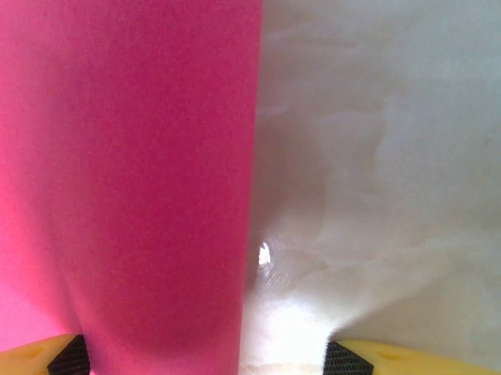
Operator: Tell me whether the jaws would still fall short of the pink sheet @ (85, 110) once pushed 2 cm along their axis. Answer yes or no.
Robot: No.
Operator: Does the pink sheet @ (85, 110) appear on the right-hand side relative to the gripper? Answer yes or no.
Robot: No.
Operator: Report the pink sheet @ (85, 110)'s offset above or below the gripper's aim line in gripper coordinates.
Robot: 5.9 cm up.
